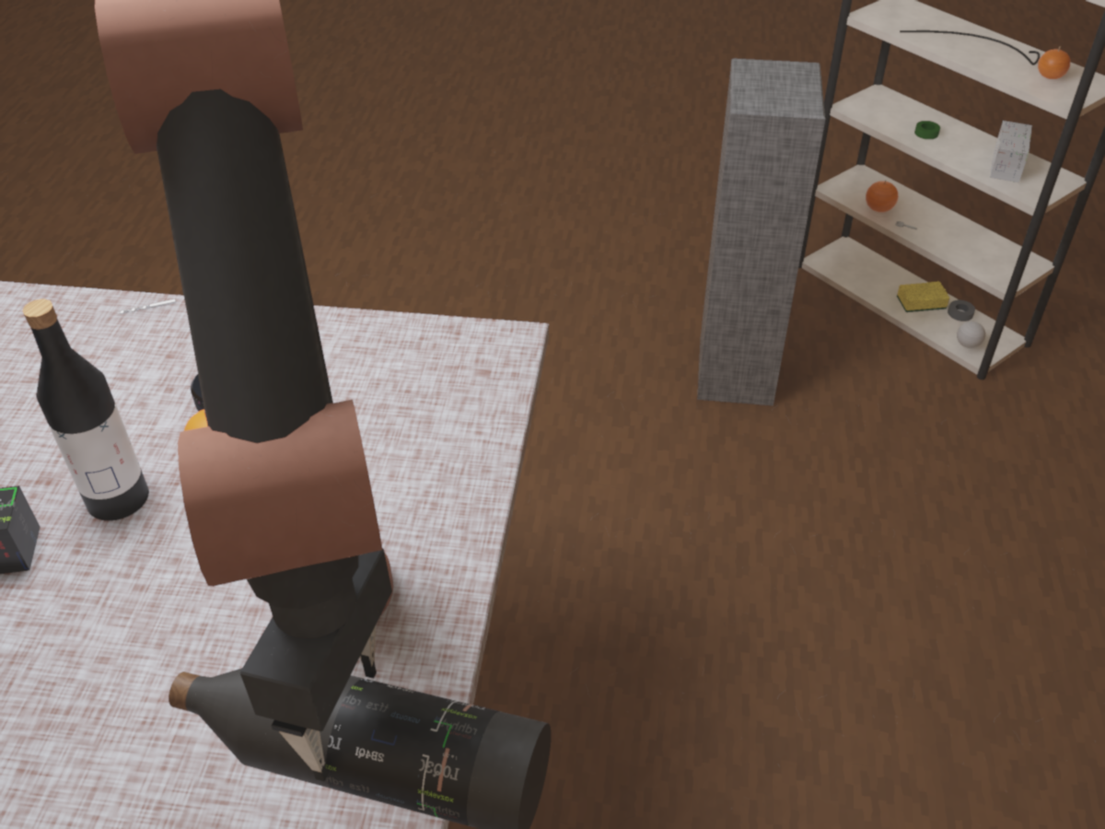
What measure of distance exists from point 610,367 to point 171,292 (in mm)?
1198

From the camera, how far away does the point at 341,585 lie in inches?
28.31

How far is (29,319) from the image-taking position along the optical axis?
1154mm

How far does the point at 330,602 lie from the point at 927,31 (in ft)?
7.183

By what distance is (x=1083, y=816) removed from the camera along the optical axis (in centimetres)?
185.9

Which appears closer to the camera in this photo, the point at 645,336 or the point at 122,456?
the point at 122,456

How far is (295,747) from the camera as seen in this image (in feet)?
2.602

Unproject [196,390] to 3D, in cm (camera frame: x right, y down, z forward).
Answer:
(-47.3, -3.2, 146.0)

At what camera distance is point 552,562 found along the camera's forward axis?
2.259 meters

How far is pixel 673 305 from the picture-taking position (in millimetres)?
2868

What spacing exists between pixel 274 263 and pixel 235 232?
0.096ft

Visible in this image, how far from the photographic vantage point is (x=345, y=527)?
2.164ft

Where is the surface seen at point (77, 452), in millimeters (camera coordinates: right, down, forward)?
(-545, 44, 1259)

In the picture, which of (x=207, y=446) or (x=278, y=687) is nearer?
(x=207, y=446)

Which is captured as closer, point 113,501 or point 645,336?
point 113,501

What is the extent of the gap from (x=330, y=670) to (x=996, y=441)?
210.6cm

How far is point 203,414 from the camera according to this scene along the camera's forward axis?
138.3cm
